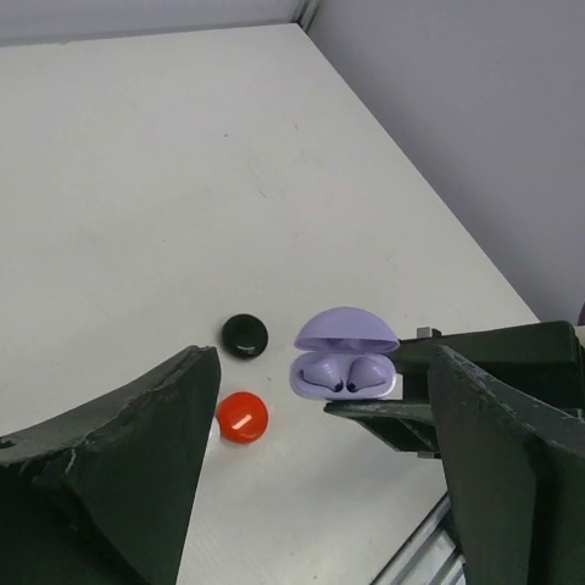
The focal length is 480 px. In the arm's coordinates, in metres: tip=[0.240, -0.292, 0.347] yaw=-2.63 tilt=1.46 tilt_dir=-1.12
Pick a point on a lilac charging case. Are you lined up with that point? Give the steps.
Lilac charging case: pixel (345, 340)
Where the gripper would land if lowered straight down: (151, 506)
Error right in the picture ≈ 0.033 m
Error up in the picture ≈ 0.032 m
Picture right, in the arm's axes = (cos(yaw), sin(yaw)) = (cos(-2.63), sin(-2.63)) = (-0.872, -0.490)
Picture up, in the arm's axes = (-sin(yaw), cos(yaw)) = (0.490, -0.872)
Move = error right × picture right + error up × picture up = 0.033 × (-0.872, -0.490) + 0.032 × (0.490, -0.872) = (-0.013, -0.044) m
Target = tip + move = (0.240, -0.292) + (-0.013, -0.044) = (0.227, -0.336) m
Length of the move = √((-0.013)² + (-0.044)²) = 0.046 m
Lined up (within 0.02 m)? 0.046 ≥ 0.02, so no
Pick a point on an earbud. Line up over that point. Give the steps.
Earbud: pixel (366, 372)
Where the gripper would land if lowered straight down: (151, 506)
Error right in the picture ≈ 0.046 m
Error up in the picture ≈ 0.022 m
Picture right, in the arm's axes = (cos(yaw), sin(yaw)) = (cos(-2.63), sin(-2.63)) = (-0.872, -0.490)
Picture up, in the arm's axes = (-sin(yaw), cos(yaw)) = (0.490, -0.872)
Move = error right × picture right + error up × picture up = 0.046 × (-0.872, -0.490) + 0.022 × (0.490, -0.872) = (-0.029, -0.042) m
Target = tip + move = (0.240, -0.292) + (-0.029, -0.042) = (0.211, -0.334) m
Length of the move = √((-0.029)² + (-0.042)²) = 0.051 m
Lined up to begin with (within 0.02 m)? 0.051 ≥ 0.02, so no
